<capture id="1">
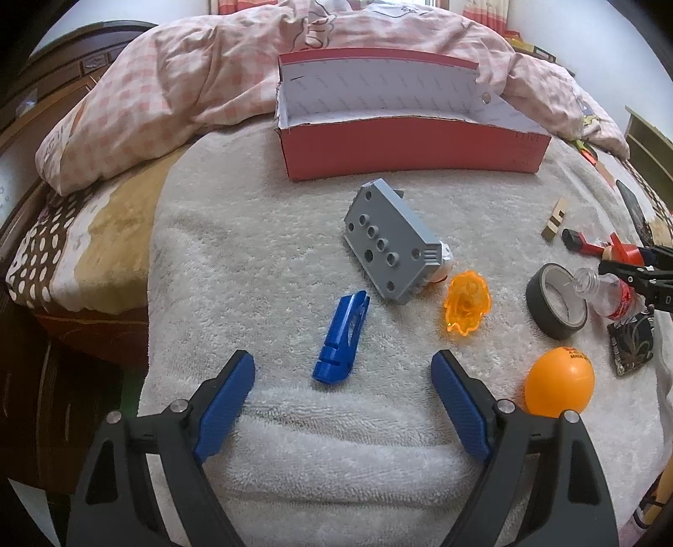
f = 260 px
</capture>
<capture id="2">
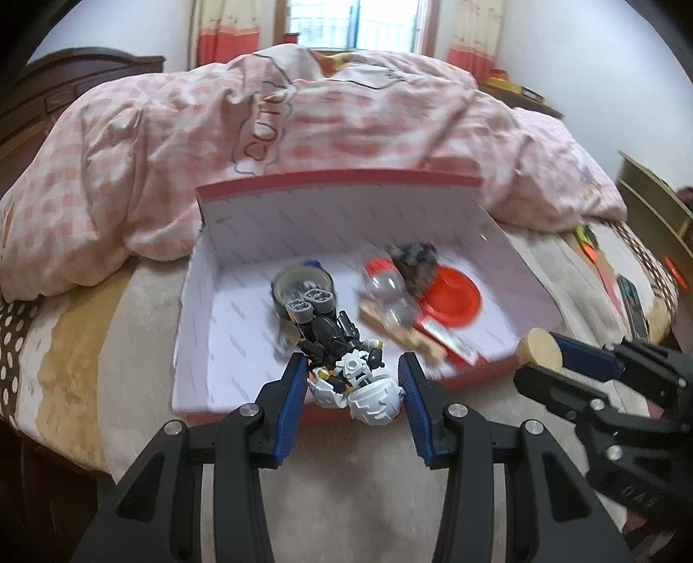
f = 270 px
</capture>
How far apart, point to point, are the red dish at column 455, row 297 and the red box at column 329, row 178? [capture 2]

14.8 cm

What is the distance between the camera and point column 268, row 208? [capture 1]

18.0 cm

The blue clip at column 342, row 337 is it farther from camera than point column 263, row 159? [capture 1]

No

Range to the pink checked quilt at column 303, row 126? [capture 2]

24.3 cm

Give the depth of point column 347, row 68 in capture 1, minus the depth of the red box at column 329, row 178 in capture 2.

3.1 cm

